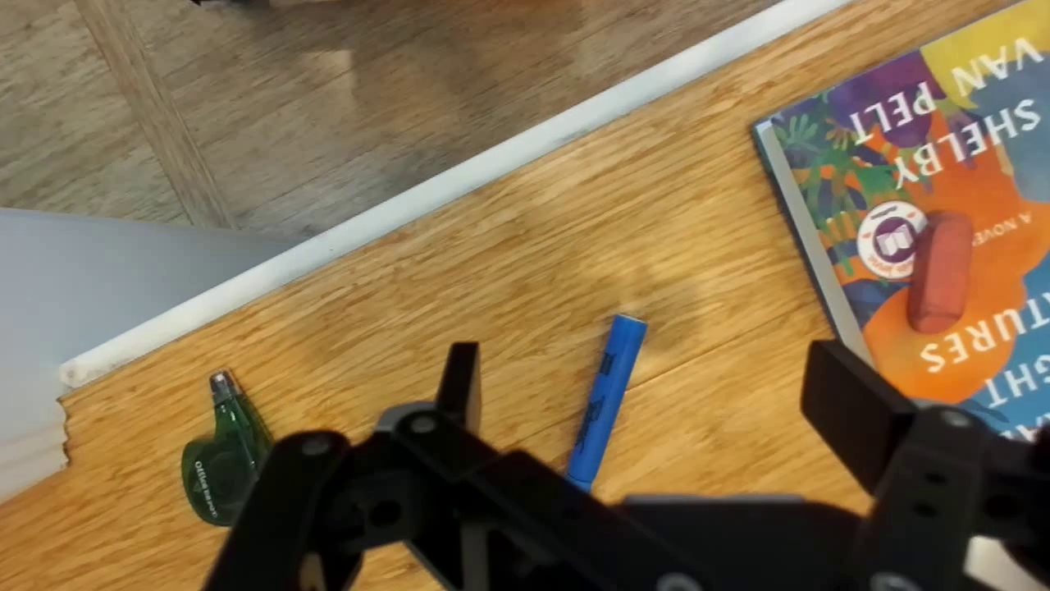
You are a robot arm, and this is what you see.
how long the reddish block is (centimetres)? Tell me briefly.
Probably 5.8cm.
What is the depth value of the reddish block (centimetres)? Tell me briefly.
About 28.7cm from the camera.
